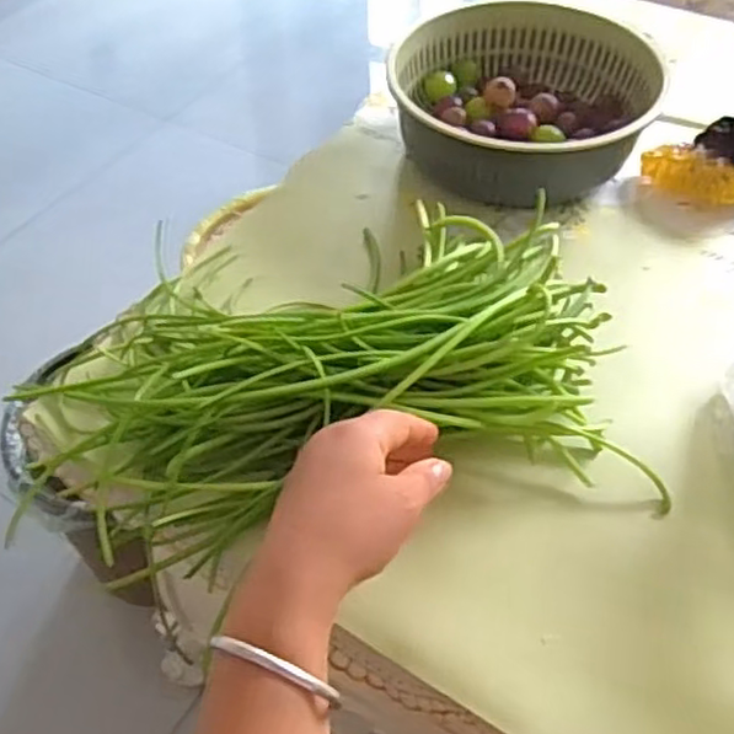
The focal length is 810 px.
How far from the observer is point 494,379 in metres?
0.51

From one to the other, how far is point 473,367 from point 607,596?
15.0 centimetres

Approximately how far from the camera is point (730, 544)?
48.5cm

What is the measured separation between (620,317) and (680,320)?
0.05m

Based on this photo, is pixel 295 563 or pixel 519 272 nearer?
pixel 295 563

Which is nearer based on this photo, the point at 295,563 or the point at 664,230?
the point at 295,563

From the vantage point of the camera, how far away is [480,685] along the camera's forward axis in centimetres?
42.4

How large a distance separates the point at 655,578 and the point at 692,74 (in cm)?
57.0

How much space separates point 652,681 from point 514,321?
21.3 centimetres

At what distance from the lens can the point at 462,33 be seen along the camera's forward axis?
73.6cm

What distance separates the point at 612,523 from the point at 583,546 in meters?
0.03

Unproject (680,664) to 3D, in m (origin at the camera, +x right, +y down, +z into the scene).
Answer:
(0.163, 0.155, 0.436)

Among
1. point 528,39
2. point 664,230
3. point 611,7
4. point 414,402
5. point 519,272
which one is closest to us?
point 414,402

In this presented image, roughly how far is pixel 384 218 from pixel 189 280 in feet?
0.61

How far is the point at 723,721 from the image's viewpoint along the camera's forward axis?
16.47 inches

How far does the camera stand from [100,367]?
0.55 metres

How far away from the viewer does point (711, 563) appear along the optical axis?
0.47 metres

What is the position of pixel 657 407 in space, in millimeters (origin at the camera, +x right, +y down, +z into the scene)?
(192, 27, 555)

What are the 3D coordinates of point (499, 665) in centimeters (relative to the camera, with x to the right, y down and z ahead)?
(6.9, 15.6, 43.1)

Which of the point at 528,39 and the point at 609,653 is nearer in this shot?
the point at 609,653

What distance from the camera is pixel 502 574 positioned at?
18.46 inches

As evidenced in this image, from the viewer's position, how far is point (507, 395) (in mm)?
505

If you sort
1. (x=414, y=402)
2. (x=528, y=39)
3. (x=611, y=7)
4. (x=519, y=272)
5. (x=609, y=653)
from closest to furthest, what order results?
(x=609, y=653) → (x=414, y=402) → (x=519, y=272) → (x=528, y=39) → (x=611, y=7)
